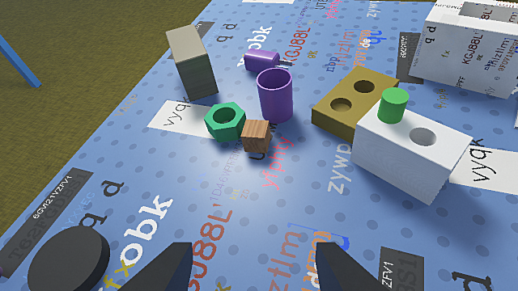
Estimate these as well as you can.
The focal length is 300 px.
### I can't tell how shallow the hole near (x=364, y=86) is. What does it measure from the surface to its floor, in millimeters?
12 mm

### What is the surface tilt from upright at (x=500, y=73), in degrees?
0°

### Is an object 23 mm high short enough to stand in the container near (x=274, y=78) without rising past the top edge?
yes

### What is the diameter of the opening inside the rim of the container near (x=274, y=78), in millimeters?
33 mm

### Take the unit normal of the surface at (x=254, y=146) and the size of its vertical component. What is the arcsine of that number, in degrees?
0°

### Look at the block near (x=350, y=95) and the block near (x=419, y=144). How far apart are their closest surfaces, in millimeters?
9 mm

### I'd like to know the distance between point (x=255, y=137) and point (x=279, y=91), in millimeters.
51 mm

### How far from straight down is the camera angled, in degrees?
41°

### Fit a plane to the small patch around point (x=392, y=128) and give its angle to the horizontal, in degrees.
0°

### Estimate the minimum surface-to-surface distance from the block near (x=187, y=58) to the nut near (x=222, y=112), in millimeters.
43 mm

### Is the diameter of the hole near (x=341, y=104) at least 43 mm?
no

